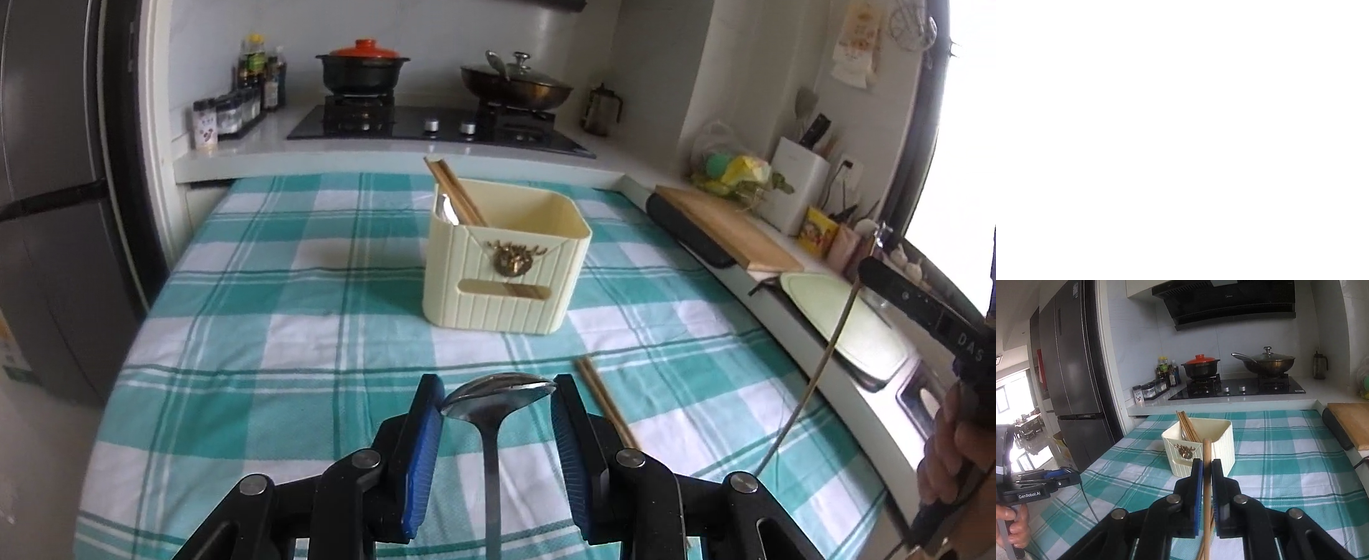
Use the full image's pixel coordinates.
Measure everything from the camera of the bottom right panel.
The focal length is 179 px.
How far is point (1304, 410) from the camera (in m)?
0.722
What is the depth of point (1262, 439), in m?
0.585
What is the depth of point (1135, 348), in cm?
108.2
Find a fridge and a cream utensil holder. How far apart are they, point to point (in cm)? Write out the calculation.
Fridge: at (1069, 354), depth ≈ 93.2 cm
Cream utensil holder: at (1222, 448), depth ≈ 40.6 cm
Offset across the image ≈ 112.1 cm
Depth offset = 93.2 − 40.6 = 52.6 cm
Straight-line distance = √(offset across the image² + depth offset²) = √(112.1² + 52.6²) = 123.8 cm
